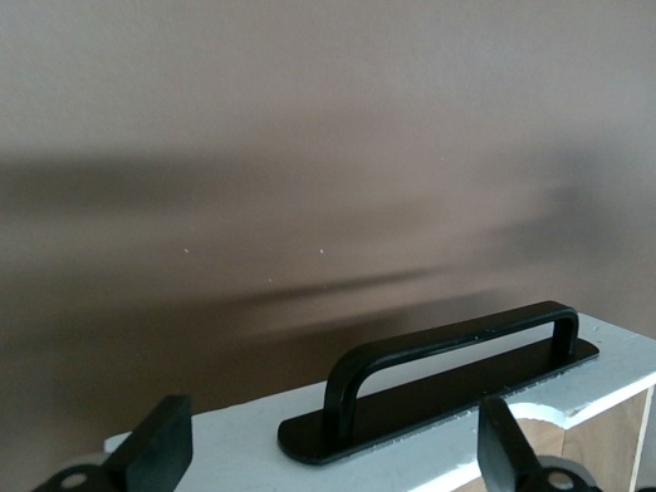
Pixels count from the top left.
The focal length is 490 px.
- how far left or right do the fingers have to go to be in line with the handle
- Right by 1.3 cm.
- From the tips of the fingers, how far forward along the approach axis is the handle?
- 5.9 cm.
